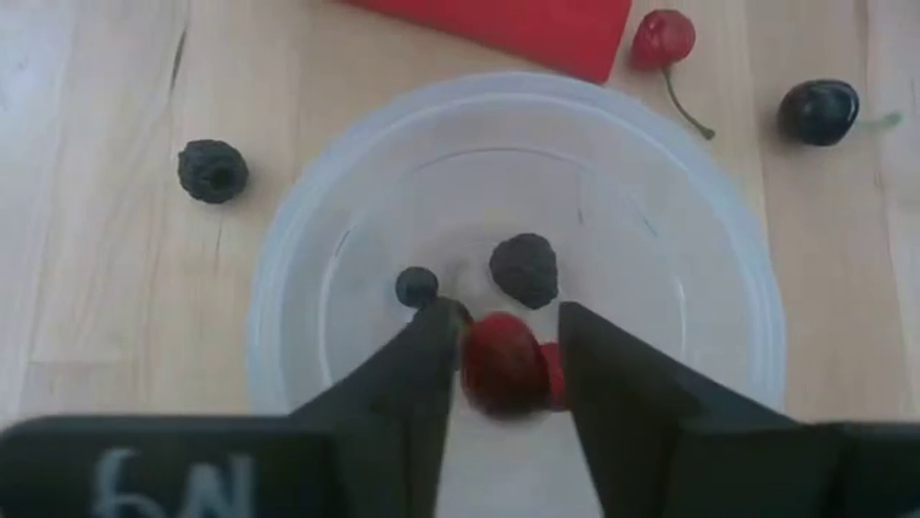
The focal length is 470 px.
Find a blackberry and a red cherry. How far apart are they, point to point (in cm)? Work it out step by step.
Blackberry: pixel (213, 170), depth ≈ 16.9 cm
Red cherry: pixel (502, 364), depth ≈ 10.0 cm
Offset in the image plane ≈ 11.3 cm
Depth offset = 16.9 − 10.0 = 6.9 cm
Straight-line distance = √(offset in the image plane² + depth offset²) = √(11.3² + 6.9²) = 13.2 cm
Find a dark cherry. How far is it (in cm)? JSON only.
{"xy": [820, 111], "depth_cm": 17.5}
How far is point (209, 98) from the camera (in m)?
0.192
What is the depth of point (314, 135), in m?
0.190
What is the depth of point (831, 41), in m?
0.201
